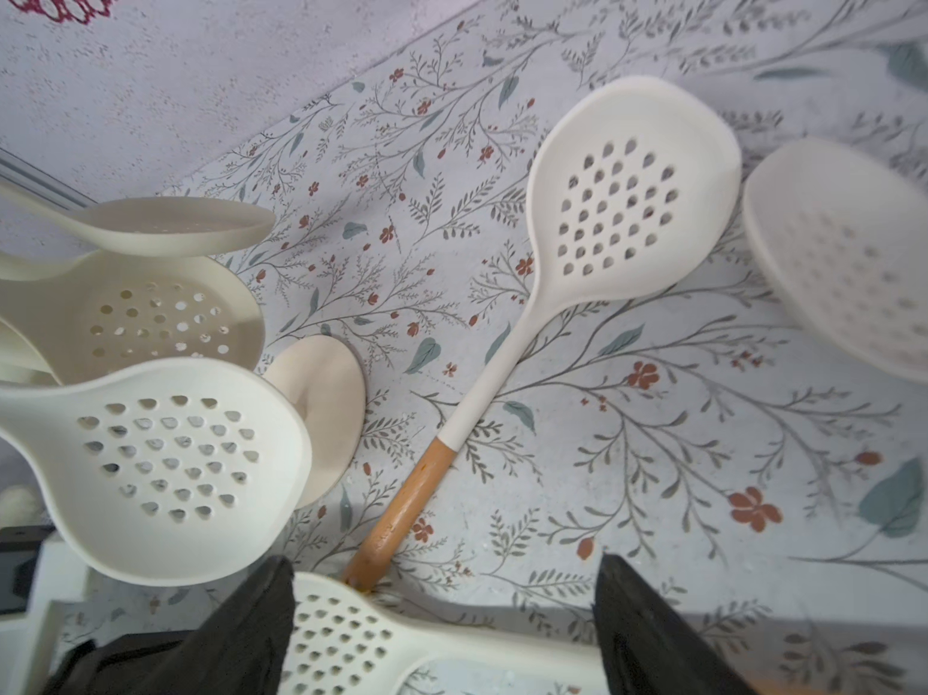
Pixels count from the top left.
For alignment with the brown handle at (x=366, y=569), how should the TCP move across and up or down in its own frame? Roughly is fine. Left by 0.05m, down by 0.15m.
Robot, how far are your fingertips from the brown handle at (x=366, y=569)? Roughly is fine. 0.20m.
